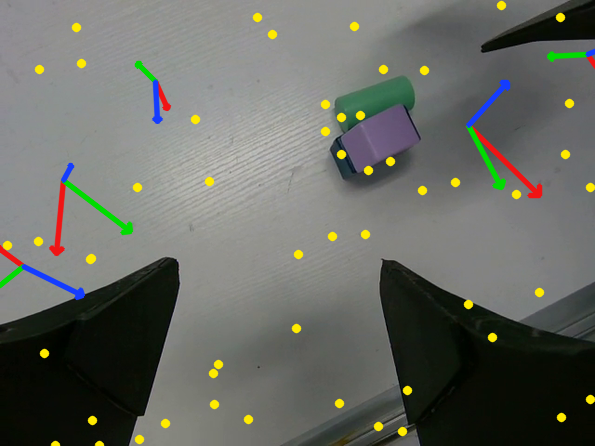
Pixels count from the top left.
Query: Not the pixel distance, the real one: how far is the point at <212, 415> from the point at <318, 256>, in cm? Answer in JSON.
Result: {"answer_cm": 16.3}
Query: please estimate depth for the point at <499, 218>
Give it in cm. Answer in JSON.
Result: {"answer_cm": 32.3}
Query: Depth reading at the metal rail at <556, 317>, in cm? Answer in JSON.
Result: {"answer_cm": 32.4}
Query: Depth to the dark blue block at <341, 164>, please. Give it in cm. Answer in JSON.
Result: {"answer_cm": 29.4}
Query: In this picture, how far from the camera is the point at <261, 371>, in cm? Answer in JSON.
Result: {"answer_cm": 31.1}
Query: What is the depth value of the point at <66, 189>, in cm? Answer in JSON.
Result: {"answer_cm": 30.4}
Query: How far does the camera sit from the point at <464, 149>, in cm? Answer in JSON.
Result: {"answer_cm": 32.2}
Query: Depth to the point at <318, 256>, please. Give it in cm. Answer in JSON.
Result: {"answer_cm": 31.4}
